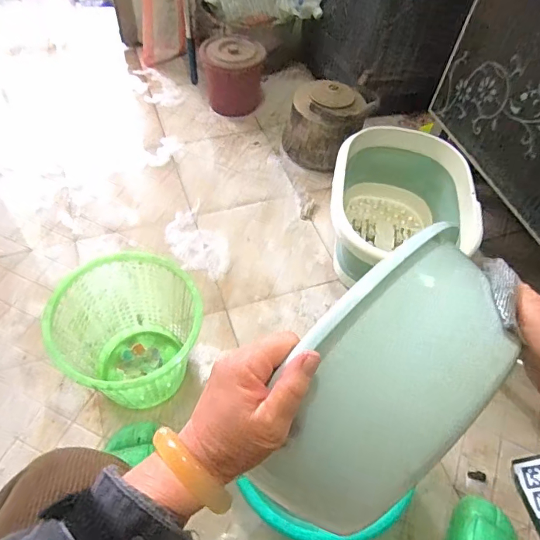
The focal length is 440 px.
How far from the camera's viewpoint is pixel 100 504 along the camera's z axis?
0.28 meters

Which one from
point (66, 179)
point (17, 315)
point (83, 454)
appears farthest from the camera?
point (66, 179)

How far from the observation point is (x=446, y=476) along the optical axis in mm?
881

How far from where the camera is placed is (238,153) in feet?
4.63

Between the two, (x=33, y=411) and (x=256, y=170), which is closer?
(x=33, y=411)

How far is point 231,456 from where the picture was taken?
0.30 metres

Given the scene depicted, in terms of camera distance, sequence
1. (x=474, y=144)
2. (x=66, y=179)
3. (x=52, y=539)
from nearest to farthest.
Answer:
(x=52, y=539), (x=474, y=144), (x=66, y=179)

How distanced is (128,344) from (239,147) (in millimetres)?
745

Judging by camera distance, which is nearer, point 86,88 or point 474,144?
point 474,144

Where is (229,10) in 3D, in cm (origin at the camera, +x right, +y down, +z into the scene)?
(-15.0, -95.5, 162.9)

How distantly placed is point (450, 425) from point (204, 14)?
67.26 inches

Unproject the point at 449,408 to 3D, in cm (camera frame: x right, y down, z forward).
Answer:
(13.6, 10.5, 33.5)

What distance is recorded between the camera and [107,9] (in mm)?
2431

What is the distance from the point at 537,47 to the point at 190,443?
1.00 metres

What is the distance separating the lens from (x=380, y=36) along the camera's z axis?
135.0 cm

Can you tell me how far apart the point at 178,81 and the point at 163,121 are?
0.27 metres

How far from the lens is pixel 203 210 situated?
1.25 metres

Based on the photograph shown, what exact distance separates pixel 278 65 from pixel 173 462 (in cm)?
167.5

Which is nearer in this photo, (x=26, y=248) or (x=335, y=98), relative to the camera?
(x=26, y=248)

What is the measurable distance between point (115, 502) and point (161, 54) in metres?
1.70

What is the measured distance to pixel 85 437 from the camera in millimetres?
875

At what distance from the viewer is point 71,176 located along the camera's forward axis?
1.26 meters

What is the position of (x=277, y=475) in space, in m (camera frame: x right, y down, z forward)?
(0.006, 0.161, 0.347)
